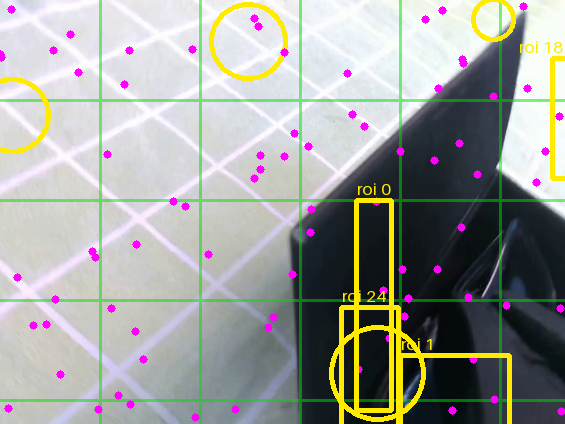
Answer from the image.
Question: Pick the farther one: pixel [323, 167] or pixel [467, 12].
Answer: Pixel [467, 12]

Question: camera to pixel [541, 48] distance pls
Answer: 431 mm

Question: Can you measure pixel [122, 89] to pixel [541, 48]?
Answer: 348 mm

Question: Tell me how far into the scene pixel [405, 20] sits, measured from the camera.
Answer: 378 mm

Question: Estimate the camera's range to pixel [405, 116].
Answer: 304 mm

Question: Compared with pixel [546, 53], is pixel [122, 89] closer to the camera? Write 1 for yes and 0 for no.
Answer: 1

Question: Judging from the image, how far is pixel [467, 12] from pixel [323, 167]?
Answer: 253 mm

